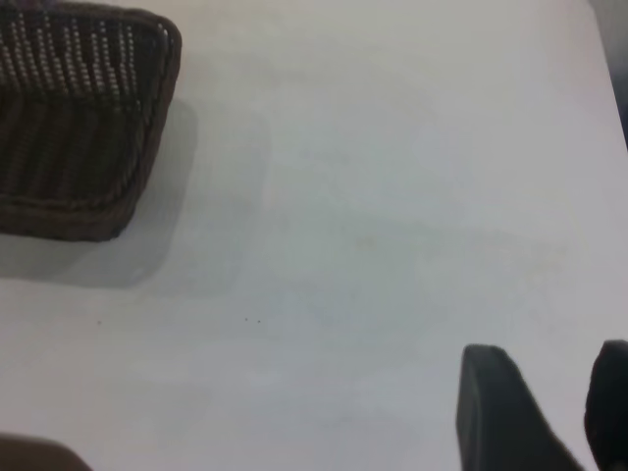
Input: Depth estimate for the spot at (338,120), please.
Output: ~56.4 centimetres
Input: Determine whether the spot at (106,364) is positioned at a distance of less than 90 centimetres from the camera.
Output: yes
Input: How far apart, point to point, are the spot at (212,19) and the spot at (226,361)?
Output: ~37.0 centimetres
